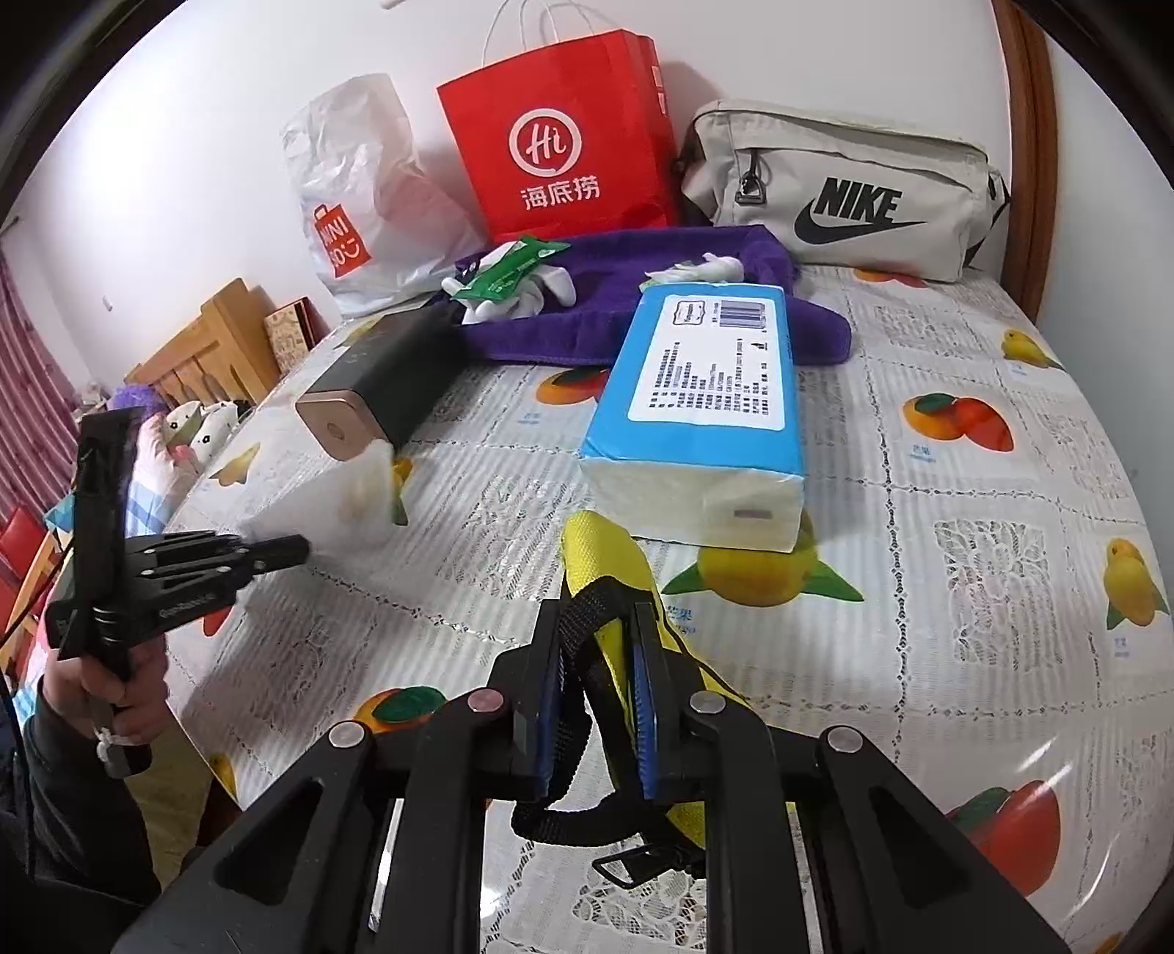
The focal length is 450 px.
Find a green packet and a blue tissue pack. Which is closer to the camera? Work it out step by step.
Green packet: pixel (495, 282), depth ~ 34.4 cm
Blue tissue pack: pixel (690, 452), depth ~ 16.6 cm
Comparison: 16.6 < 34.4
Closer: blue tissue pack
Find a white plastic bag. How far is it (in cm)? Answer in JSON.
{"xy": [385, 233], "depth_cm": 42.8}
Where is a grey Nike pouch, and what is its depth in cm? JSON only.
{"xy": [866, 194], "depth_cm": 30.5}
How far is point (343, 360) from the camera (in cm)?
29.9
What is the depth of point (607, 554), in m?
0.123
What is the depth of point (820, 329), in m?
0.265
